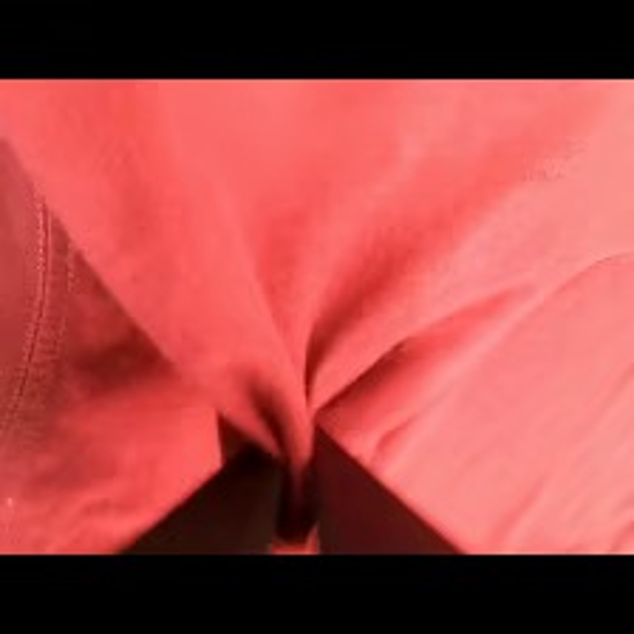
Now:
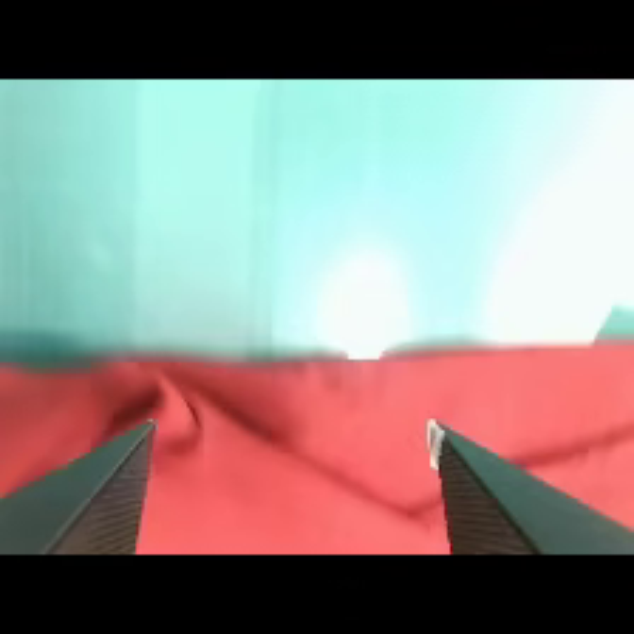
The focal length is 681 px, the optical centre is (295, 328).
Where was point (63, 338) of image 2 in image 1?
out of view
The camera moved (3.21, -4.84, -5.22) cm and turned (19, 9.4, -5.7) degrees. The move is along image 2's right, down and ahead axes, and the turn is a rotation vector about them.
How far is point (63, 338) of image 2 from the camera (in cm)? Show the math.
In image 1: out of view, so can't triangulate
Depth by eye: about 25.3 cm
